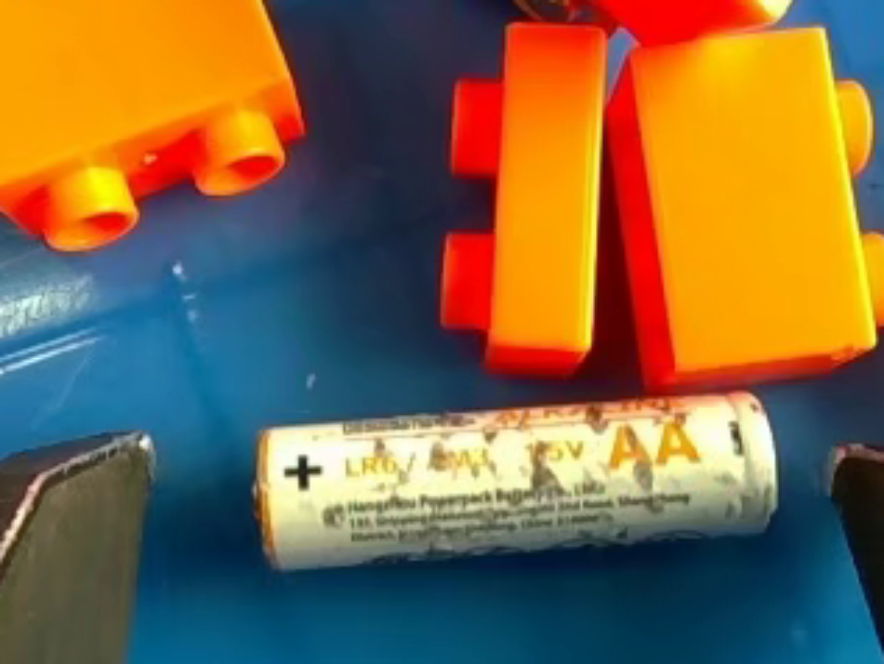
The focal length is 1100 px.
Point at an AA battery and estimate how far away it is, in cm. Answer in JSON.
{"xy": [520, 481], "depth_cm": 10.1}
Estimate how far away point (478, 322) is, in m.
0.106
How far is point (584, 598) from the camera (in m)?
0.112
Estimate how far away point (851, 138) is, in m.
0.103
